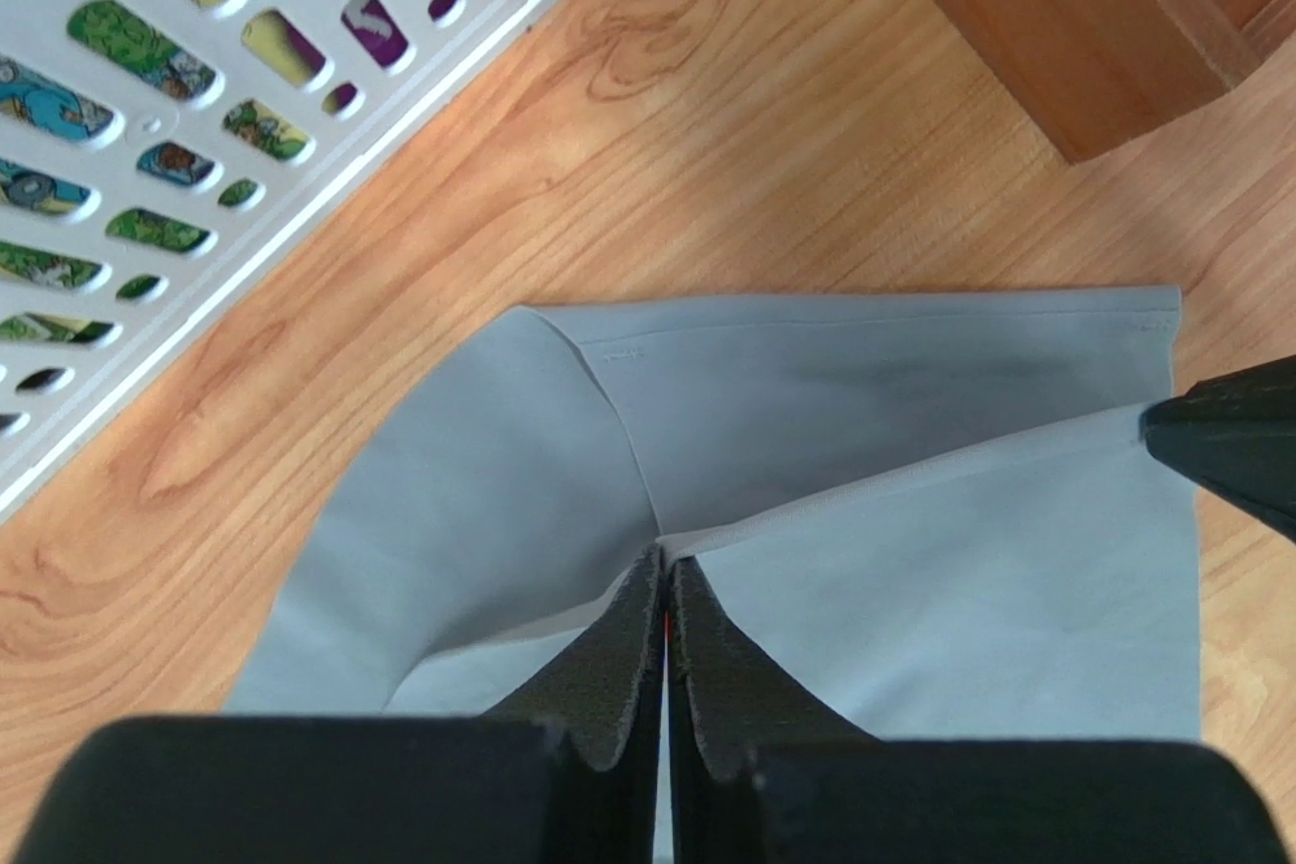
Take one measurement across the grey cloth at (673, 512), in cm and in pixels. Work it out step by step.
True size ≈ 18.5 cm
Edges: (325, 512), (1191, 512)
Size in pixels = 1191 - 325 = 866 px
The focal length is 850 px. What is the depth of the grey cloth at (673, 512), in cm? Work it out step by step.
Distance = focal length · true size / size in pixels = 850 · 18.5 / 866 = 18.2 cm
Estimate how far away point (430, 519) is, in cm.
17.9
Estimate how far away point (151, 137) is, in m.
0.116
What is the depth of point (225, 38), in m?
0.111
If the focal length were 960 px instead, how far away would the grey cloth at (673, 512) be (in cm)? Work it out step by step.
Distance = focal length · true size / size in pixels = 960 · 18.5 / 866 = 20.5 cm
